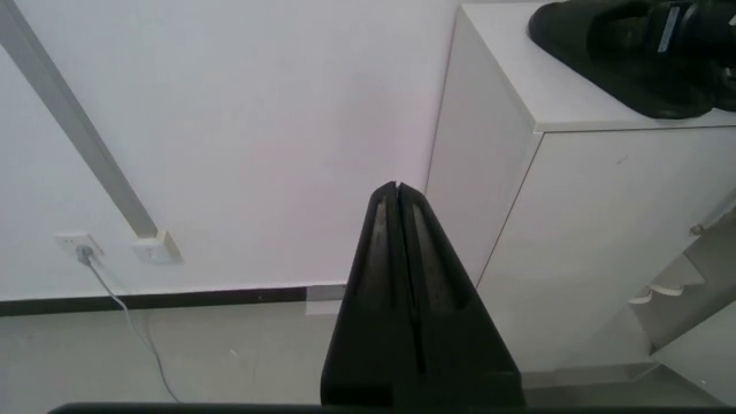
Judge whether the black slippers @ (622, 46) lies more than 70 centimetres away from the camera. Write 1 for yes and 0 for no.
0
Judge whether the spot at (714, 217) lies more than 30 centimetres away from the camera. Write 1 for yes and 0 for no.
1
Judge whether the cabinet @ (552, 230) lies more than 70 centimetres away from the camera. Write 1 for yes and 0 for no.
0
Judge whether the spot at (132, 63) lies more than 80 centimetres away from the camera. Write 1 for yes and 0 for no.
0
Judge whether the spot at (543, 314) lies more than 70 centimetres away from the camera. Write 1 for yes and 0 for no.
0
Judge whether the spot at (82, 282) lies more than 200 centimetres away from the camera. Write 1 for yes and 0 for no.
0
